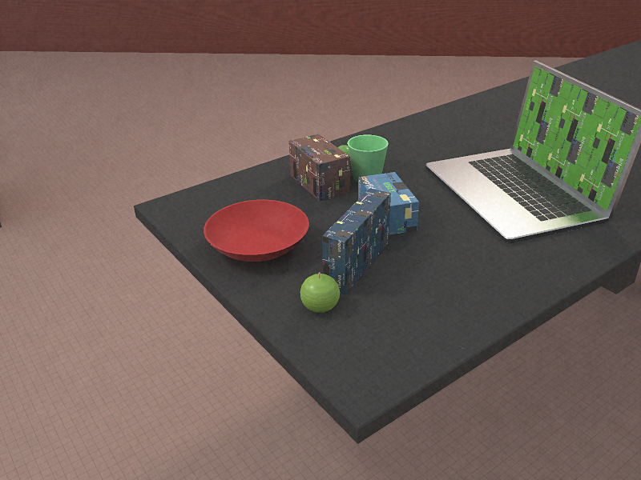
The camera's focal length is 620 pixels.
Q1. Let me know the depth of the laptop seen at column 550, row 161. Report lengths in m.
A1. I'd estimate 1.27 m.

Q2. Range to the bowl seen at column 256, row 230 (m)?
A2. It's roughly 1.14 m from the lens.

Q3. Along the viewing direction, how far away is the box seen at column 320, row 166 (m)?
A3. About 1.19 m.

